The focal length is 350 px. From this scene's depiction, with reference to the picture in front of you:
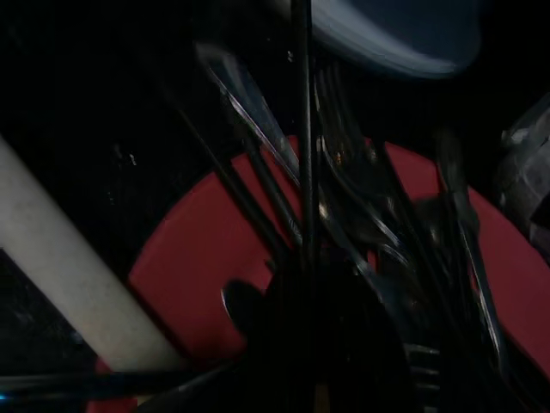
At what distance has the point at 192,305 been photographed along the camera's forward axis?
0.393 feet

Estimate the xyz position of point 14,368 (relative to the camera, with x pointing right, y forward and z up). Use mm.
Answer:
(-84, 111, -53)

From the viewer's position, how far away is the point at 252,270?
0.130 meters

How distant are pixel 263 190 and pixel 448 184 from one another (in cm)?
8.5

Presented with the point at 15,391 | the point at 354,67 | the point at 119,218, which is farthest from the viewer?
the point at 354,67

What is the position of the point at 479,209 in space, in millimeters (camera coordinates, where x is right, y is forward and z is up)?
(96, 165, -3)

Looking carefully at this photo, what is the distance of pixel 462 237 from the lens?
0.143 metres

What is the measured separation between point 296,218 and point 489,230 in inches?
4.20

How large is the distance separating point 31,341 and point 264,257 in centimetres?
8.2

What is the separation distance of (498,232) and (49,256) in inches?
7.39

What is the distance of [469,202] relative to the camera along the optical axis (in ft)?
0.497

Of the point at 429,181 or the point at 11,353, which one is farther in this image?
the point at 429,181

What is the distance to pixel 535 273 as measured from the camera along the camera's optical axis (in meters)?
0.165

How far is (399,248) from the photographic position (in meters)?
0.137

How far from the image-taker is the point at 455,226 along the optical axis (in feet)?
0.475

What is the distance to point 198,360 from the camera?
0.384 feet

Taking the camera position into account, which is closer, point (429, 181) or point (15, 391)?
point (15, 391)

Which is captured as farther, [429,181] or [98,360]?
[429,181]

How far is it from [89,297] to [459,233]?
0.140 metres

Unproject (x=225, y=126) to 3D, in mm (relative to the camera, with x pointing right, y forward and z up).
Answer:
(-20, 134, 30)

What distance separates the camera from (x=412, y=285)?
0.439 ft

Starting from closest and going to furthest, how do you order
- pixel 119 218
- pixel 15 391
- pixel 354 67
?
1. pixel 15 391
2. pixel 119 218
3. pixel 354 67

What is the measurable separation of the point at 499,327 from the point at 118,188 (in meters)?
0.158
